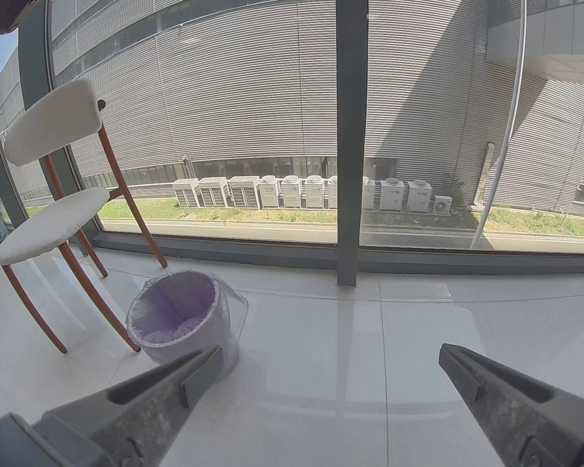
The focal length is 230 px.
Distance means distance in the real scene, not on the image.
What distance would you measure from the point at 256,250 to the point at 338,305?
1.290 ft

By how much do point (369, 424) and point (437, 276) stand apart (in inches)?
22.40

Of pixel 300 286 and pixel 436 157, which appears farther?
pixel 300 286

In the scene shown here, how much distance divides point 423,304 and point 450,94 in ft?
2.16

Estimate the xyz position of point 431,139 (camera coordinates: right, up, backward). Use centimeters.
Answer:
(41.4, 29.0, -58.6)

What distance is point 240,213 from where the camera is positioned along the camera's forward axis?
36.67 inches

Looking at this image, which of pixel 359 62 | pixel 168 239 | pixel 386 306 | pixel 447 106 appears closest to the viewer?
pixel 359 62

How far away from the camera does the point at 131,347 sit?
2.058ft

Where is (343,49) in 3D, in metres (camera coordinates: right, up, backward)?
(0.094, 0.387, -0.396)

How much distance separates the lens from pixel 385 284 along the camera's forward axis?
753mm

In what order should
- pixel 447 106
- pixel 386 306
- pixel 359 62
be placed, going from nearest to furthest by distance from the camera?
pixel 359 62 → pixel 447 106 → pixel 386 306

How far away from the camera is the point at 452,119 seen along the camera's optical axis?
1.754 feet

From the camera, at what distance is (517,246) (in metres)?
0.68

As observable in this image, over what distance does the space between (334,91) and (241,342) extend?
0.78 meters

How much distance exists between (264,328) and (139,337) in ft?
1.15

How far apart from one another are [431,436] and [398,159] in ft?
2.48

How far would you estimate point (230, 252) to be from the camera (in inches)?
36.98

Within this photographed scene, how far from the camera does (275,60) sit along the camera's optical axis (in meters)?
0.58

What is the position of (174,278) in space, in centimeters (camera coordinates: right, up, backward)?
(-30.5, -11.3, -57.0)

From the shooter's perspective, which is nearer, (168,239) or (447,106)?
(447,106)

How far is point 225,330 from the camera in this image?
0.49m

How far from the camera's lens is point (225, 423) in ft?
1.49

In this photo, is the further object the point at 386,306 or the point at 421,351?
the point at 386,306
